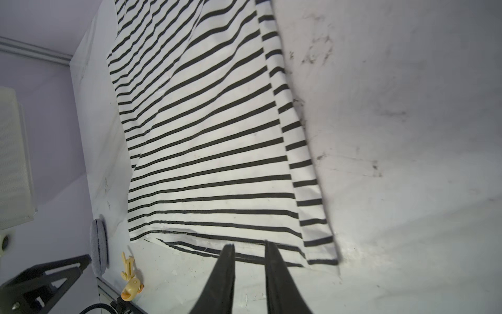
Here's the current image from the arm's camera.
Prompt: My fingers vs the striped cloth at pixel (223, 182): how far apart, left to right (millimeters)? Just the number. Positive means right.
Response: -31

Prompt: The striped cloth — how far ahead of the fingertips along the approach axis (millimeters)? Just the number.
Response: 139

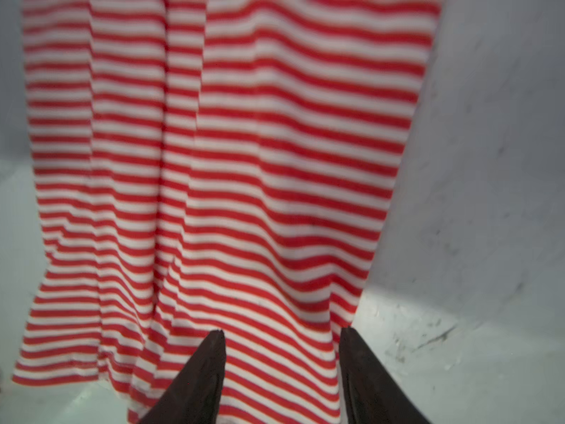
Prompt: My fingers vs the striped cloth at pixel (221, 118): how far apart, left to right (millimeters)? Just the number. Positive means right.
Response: -25

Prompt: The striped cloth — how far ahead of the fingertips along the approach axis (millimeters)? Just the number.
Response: 54

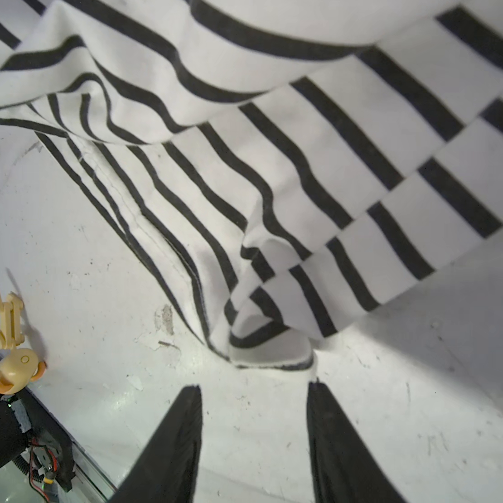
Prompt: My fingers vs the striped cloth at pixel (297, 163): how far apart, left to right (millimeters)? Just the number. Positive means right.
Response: 18

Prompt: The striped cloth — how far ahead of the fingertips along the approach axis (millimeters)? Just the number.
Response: 49

